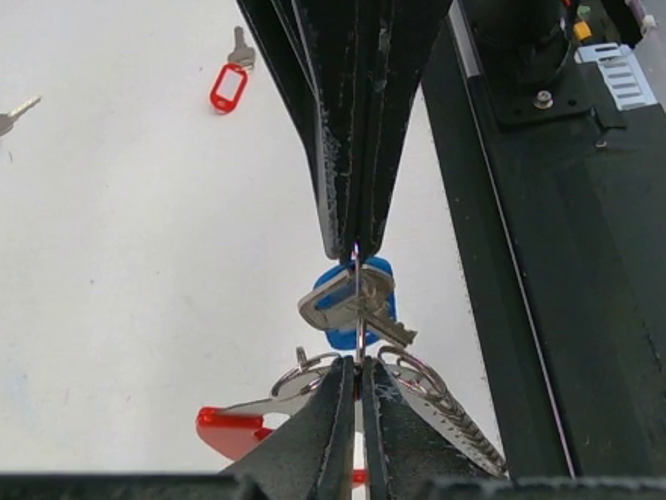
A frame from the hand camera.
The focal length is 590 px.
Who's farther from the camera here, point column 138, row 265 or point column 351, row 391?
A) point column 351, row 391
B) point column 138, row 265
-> B
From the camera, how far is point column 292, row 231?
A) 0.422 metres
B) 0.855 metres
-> A
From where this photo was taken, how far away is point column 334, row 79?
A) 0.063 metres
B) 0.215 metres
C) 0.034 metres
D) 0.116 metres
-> D
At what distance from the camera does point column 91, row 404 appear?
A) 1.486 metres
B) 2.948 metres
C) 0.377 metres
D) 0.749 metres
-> C
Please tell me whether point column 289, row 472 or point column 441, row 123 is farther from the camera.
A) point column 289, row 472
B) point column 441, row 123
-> B
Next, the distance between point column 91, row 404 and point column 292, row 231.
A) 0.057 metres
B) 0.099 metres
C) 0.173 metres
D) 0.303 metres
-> C
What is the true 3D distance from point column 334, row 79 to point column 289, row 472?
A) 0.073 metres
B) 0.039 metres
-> A
